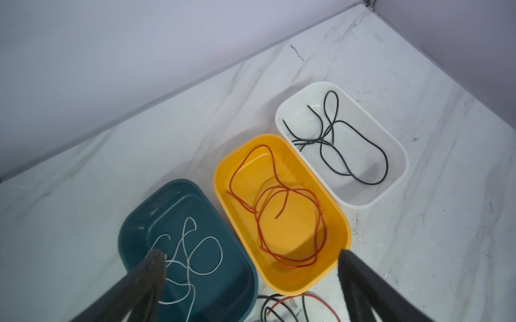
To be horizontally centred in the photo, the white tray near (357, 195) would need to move left.
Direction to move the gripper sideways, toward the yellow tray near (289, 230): right.
